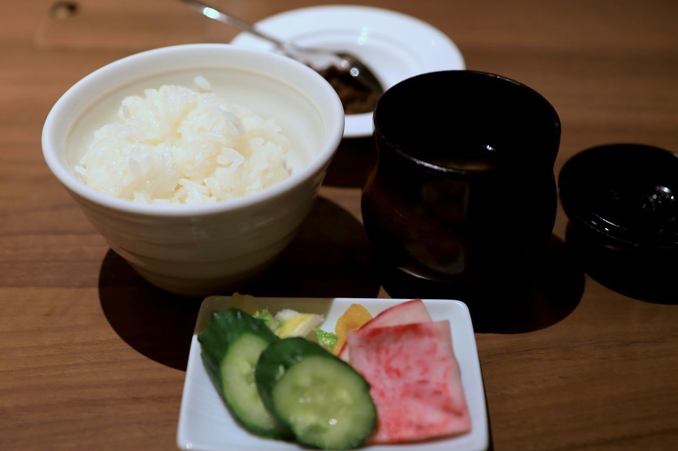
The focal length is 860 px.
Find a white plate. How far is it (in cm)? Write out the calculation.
Pixel: (366, 42)
Edges: (237, 36), (462, 62)
Apparent span = √((462 − 237)² + (62 − 36)²) = 226 px
Physical span ≈ 14.2 cm
Depth = focal length × physical span / apparent span = 860 × 14.2 / 226 = 54.0 cm
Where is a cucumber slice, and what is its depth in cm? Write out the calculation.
Pixel: (238, 368)
Edges: (222, 311), (263, 436)
Apparent span = √((263 − 222)² + (436 − 311)²) = 132 px
Physical span ≈ 4.7 cm
Depth = focal length × physical span / apparent span = 860 × 4.7 / 132 = 30.6 cm
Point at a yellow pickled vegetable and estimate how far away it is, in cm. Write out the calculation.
Pixel: (350, 324)
Edges: (332, 353), (363, 306)
Apparent span = √((363 − 332)² + (353 − 306)²) = 56 px
Physical span ≈ 2.2 cm
Depth = focal length × physical span / apparent span = 860 × 2.2 / 56 = 33.8 cm
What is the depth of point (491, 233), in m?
0.334
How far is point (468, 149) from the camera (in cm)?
39.0
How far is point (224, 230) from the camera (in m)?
0.317
